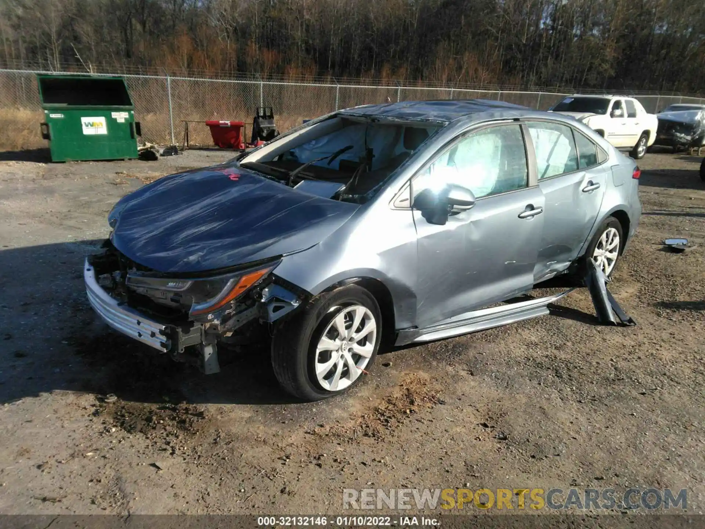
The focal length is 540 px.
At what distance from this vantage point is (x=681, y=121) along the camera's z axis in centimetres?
1795

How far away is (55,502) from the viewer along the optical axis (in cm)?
250

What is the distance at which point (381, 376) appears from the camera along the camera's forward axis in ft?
12.3

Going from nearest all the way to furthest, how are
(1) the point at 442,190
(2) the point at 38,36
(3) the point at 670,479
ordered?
(3) the point at 670,479 → (1) the point at 442,190 → (2) the point at 38,36

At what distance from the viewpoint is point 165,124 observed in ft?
51.0

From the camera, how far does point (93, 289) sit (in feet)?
11.3

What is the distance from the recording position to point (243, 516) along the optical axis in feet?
8.16

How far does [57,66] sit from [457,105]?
77.1ft

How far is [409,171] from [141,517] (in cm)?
248

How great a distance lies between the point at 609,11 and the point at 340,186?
4456cm

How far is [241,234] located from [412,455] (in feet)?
5.23

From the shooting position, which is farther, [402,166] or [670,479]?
[402,166]

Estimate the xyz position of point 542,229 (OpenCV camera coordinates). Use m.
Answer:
(1.54, -0.29, 4.37)

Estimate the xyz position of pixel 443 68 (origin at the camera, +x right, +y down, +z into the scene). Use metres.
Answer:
(5.63, -12.11, 33.41)

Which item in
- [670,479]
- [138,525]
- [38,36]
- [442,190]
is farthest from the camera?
[38,36]

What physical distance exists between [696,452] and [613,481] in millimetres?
638

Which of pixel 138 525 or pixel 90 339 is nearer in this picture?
pixel 138 525

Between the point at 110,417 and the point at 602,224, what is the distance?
4.41m

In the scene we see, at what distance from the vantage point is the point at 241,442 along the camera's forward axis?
300 cm

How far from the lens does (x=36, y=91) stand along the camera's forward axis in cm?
1620

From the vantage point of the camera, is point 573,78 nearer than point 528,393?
No

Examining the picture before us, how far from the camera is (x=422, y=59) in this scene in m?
39.4

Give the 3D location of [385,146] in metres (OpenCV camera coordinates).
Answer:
(0.25, -0.89, 4.09)
